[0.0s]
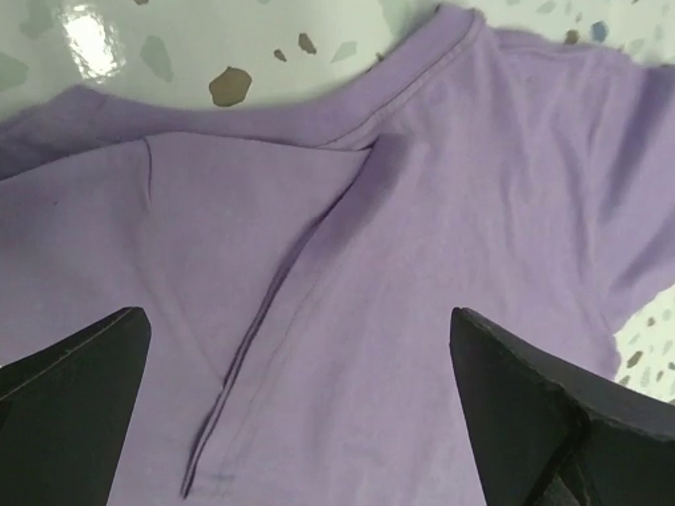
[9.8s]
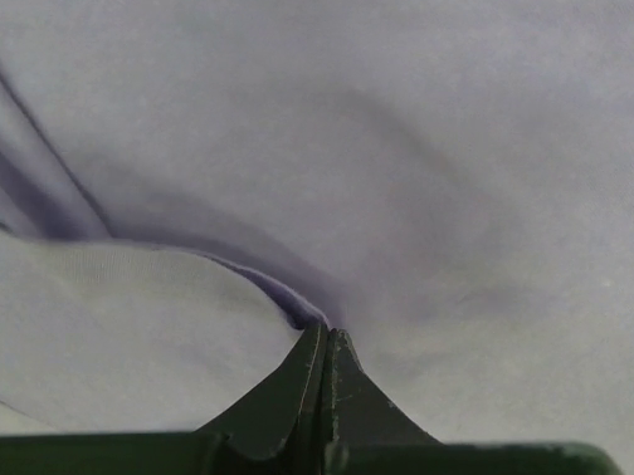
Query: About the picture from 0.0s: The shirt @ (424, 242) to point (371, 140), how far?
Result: It comes to 6.7 cm.
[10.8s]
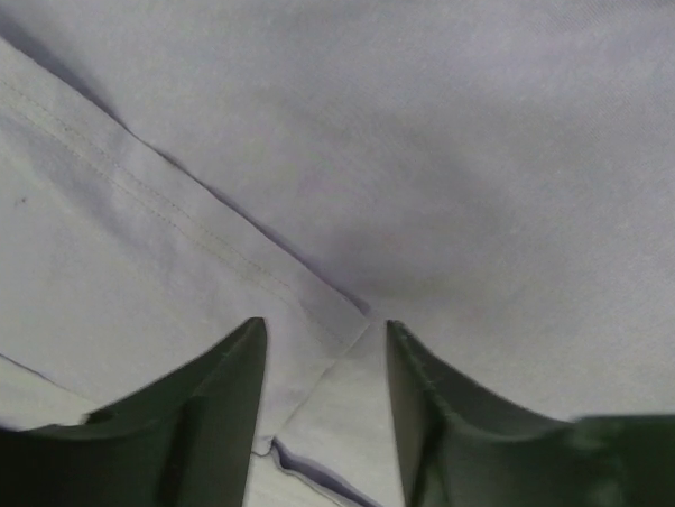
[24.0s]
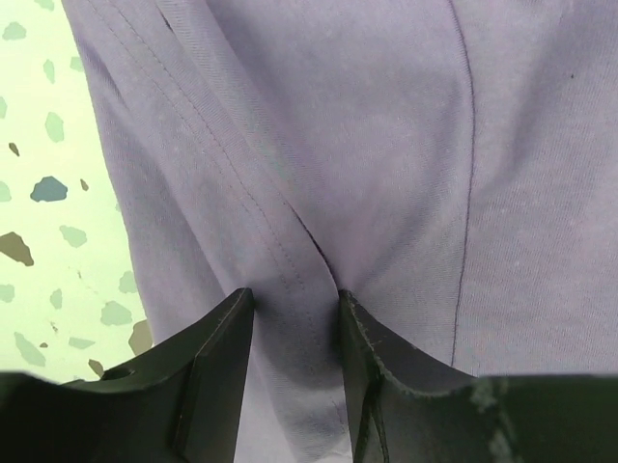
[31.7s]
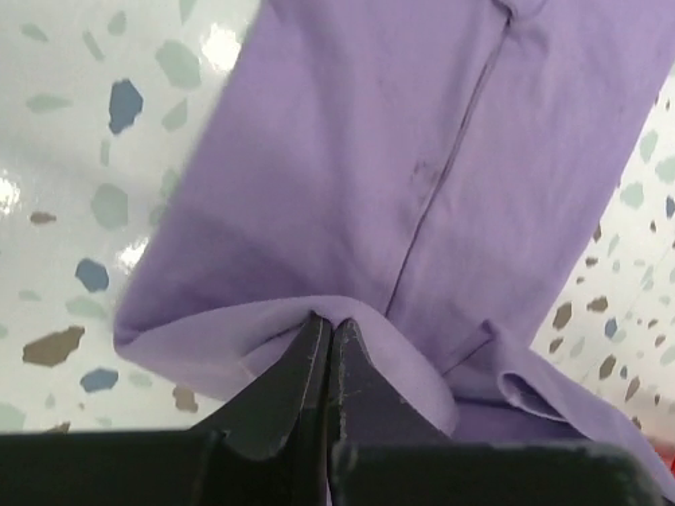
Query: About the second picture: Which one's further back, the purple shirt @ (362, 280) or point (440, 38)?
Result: The purple shirt @ (362, 280) is deeper.
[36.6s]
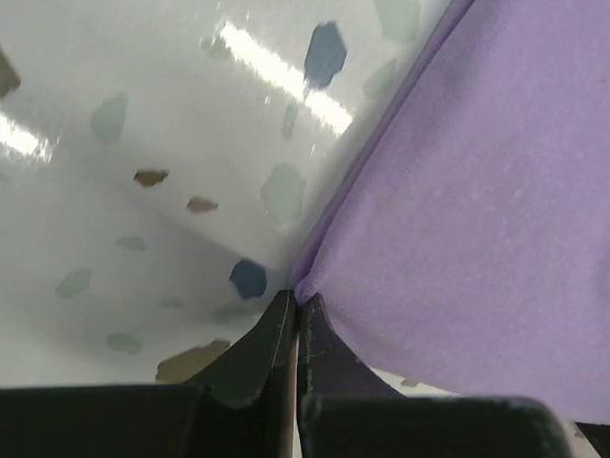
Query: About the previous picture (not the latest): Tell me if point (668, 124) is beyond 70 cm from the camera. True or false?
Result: false
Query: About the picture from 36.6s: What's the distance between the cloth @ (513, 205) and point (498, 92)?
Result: I get 4.5 cm.
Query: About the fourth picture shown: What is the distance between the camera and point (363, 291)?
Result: Approximately 14.8 cm.
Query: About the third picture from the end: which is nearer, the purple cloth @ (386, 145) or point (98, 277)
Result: The purple cloth @ (386, 145), I think.
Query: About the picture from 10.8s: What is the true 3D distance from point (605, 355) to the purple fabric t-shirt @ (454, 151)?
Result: Looks like 9.1 cm.
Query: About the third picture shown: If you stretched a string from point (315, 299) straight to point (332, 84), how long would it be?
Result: Roughly 8.1 cm.
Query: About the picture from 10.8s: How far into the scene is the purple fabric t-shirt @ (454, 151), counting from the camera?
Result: It's roughly 14.4 cm from the lens.
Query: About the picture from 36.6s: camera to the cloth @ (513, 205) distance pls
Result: I'd estimate 16.1 cm.
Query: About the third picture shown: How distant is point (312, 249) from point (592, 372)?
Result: Roughly 11.4 cm in a straight line.
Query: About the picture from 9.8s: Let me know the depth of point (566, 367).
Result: Its depth is about 16.1 cm.
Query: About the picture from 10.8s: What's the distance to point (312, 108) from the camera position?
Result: Its depth is about 15.2 cm.
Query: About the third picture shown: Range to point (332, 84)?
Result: Around 14.7 cm.
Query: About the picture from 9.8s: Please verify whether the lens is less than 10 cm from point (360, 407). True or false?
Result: true
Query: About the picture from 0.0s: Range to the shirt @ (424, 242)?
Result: That's 28.6 cm.
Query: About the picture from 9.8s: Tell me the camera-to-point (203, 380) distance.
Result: Looks like 18.8 cm.
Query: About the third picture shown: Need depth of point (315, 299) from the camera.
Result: 17.6 cm, roughly.
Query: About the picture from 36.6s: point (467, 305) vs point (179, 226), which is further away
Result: Point (467, 305) lies farther out.
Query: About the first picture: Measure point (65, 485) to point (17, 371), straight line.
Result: About 2.5 cm.
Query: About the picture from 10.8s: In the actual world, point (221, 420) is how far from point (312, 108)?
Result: My estimate is 10.5 cm.
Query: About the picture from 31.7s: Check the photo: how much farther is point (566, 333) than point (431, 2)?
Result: Depth difference is 10.4 cm.
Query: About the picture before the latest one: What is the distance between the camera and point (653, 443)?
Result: I'd estimate 42.3 cm.
